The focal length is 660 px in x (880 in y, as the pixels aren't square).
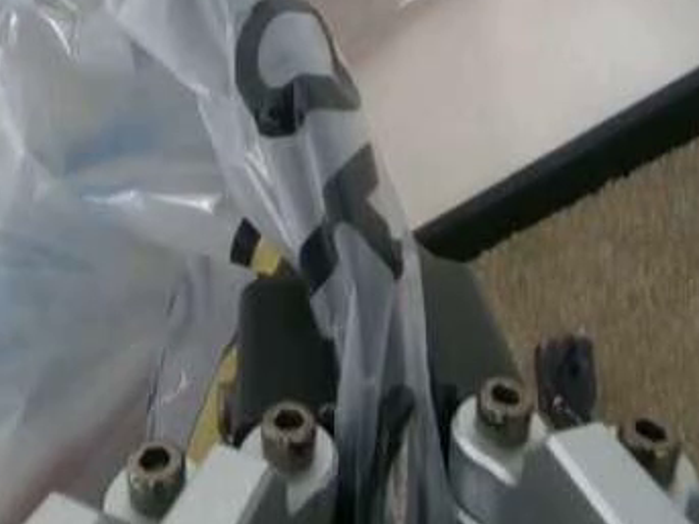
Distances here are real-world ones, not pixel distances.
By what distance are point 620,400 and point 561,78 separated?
175 millimetres

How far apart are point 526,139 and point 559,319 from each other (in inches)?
4.27

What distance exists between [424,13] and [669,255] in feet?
0.76

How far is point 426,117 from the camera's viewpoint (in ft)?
1.61

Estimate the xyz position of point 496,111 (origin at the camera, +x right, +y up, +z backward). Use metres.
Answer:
(0.104, 0.082, -0.497)

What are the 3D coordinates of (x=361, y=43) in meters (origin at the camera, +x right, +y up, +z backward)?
(0.006, 0.104, -0.427)

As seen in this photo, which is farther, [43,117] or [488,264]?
[488,264]

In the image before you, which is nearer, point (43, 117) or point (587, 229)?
point (43, 117)

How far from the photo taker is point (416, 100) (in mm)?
481

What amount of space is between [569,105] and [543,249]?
0.10 metres

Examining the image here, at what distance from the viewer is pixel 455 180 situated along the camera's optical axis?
0.54 meters

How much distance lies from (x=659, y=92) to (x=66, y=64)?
1.511ft

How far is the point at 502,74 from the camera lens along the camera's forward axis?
1.564 feet

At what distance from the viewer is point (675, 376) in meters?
0.48

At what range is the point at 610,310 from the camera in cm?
52.1

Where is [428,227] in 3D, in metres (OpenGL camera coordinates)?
(0.064, 0.022, -0.568)

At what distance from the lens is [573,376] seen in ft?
1.69

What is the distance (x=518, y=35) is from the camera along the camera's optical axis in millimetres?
458

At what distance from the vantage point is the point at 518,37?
45.8 centimetres

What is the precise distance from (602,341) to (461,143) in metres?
0.15
